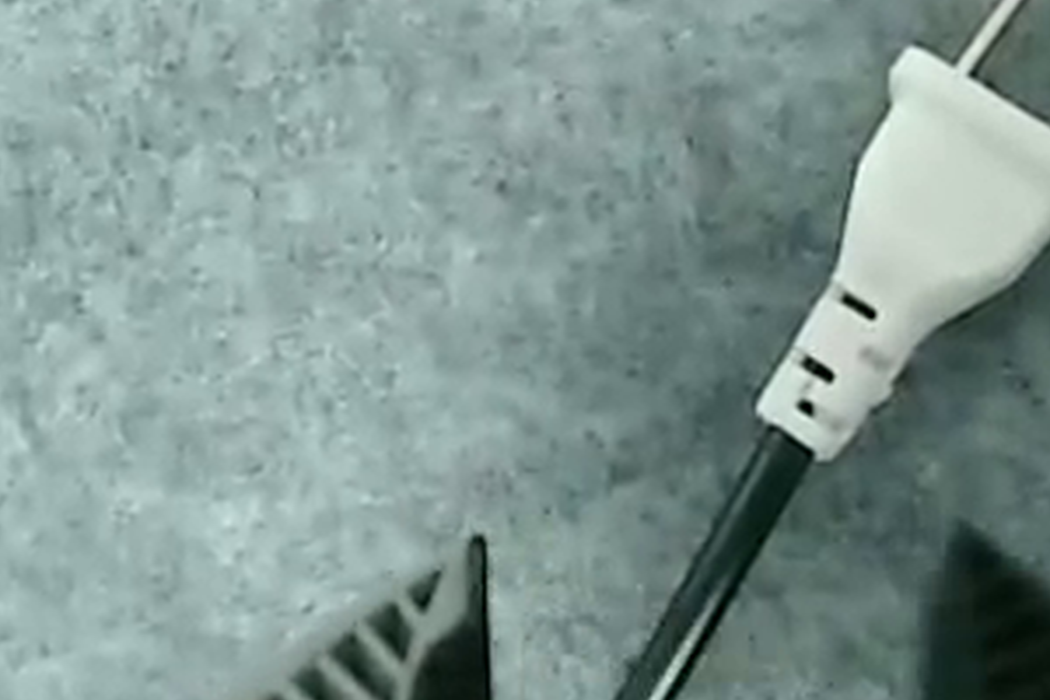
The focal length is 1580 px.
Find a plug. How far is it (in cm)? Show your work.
Location: (964, 190)
Edges: (855, 180), (1037, 253)
Size in the image = √((1037 - 855)² + (253 - 180)²) = 196 px
Real size ≈ 1.9 cm
Distance = focal length × real size / size in the image = 1580 × 1.9 / 196 = 15.3 cm
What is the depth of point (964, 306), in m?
0.155
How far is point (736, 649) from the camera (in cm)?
16.3
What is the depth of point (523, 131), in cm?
17.2
